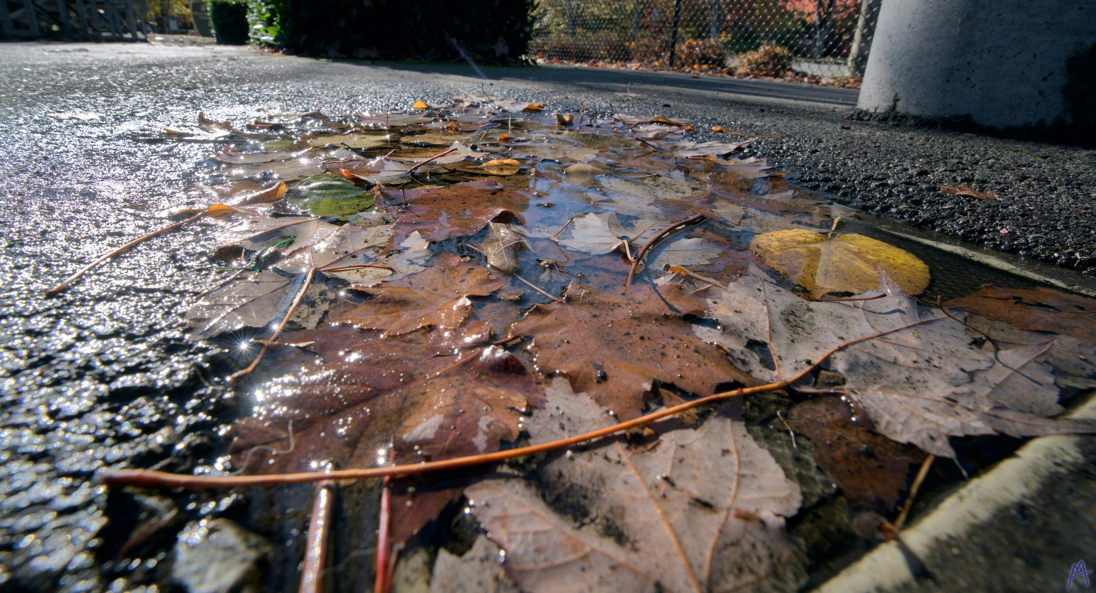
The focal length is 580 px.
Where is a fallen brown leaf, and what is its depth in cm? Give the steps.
Position in the image: (623, 345)
Edge pixels: (511, 326), (750, 380)
Size in pixels = √((750 − 511)² + (380 − 326)²) = 245 px
Real size ≈ 11.2 cm
Distance = focal length × real size / size in pixels = 580 × 11.2 / 245 = 26.5 cm
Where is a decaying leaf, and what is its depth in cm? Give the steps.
Position in the image: (642, 510)
Edge pixels: (465, 493), (793, 513)
Size in pixels = √((793 − 465)² + (513 − 493)²) = 329 px
Real size ≈ 10.8 cm
Distance = focal length × real size / size in pixels = 580 × 10.8 / 329 = 19.0 cm
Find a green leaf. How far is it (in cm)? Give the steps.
Position in the image: (328, 195)
Edge pixels: (285, 193), (372, 199)
Size in pixels = √((372 − 285)² + (199 − 193)²) = 87 px
Real size ≈ 6.4 cm
Distance = focal length × real size / size in pixels = 580 × 6.4 / 87 = 42.7 cm
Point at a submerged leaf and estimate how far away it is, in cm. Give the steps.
Position in the image: (387, 399)
Edge pixels: (233, 427), (534, 379)
Size in pixels = √((534 − 233)² + (427 − 379)²) = 305 px
Real size ≈ 11.9 cm
Distance = focal length × real size / size in pixels = 580 × 11.9 / 305 = 22.6 cm
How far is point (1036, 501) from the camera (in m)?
0.193
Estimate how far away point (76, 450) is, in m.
0.195
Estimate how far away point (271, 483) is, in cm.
19.2
